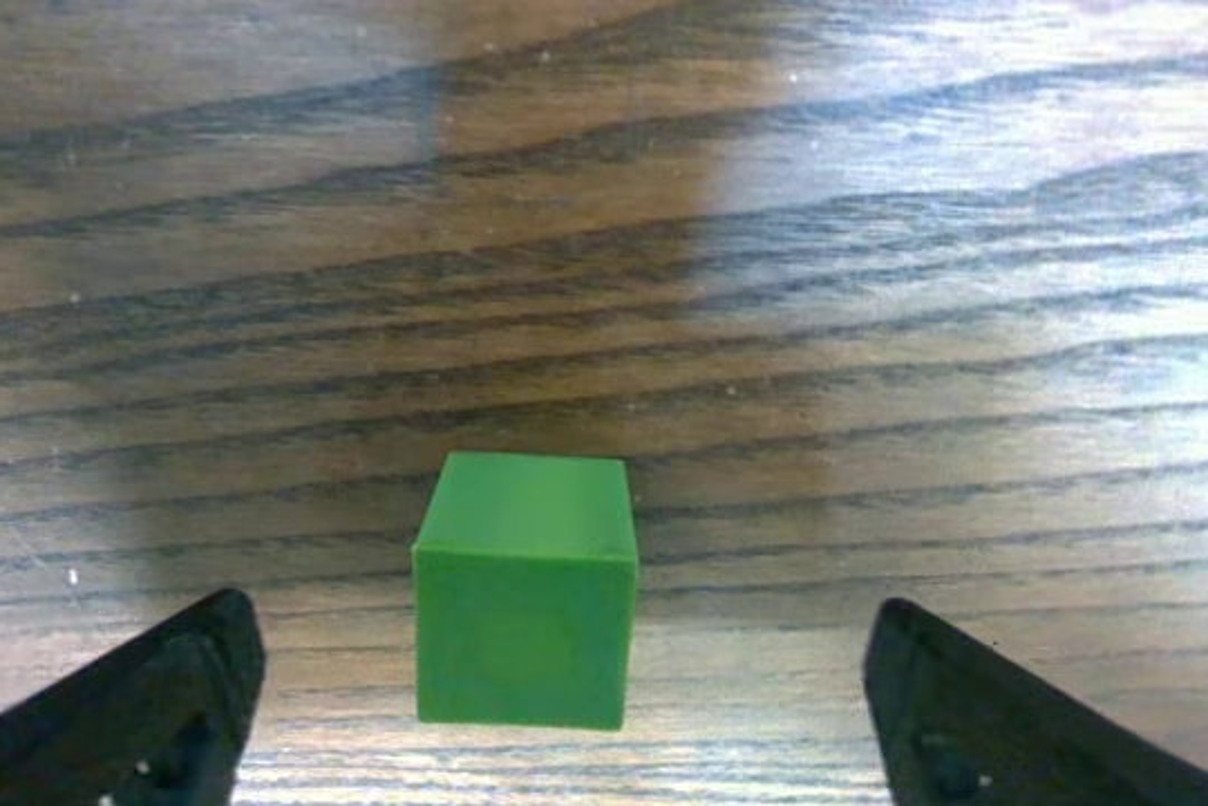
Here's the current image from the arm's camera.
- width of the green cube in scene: 2.6 centimeters
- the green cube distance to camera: 8.4 centimeters
